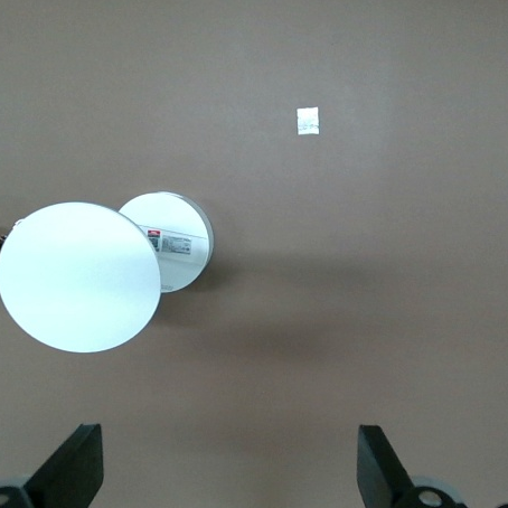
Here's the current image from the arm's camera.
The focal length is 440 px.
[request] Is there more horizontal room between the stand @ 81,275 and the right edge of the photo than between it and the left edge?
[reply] Yes.
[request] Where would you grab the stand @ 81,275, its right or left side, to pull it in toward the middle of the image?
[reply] Right.
